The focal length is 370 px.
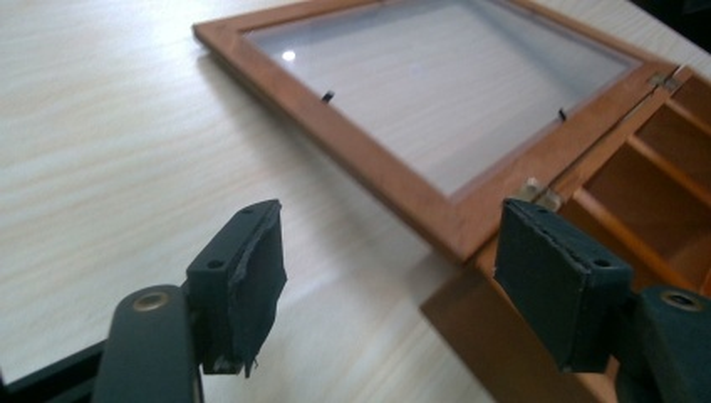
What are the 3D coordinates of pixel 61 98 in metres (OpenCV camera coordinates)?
(-0.143, -0.050, 0.175)

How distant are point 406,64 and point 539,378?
0.695ft

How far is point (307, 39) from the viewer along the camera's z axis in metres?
0.25

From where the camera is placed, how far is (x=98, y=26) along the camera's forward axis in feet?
0.68

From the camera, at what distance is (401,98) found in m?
0.24

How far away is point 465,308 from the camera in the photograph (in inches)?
5.42

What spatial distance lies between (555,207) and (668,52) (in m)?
0.40

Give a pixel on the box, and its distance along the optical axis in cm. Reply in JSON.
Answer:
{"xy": [638, 193], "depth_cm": 19.1}

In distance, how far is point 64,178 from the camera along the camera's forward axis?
155mm

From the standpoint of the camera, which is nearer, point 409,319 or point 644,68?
point 409,319

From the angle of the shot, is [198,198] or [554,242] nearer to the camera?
[554,242]

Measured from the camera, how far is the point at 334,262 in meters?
0.16

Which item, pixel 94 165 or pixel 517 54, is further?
pixel 517 54

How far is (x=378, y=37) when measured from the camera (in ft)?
0.88

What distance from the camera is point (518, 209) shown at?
91mm

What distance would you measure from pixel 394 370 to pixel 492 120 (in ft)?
0.59

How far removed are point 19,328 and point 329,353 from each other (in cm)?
10.8

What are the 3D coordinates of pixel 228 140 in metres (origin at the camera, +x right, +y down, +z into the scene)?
(-0.065, -0.032, 0.186)
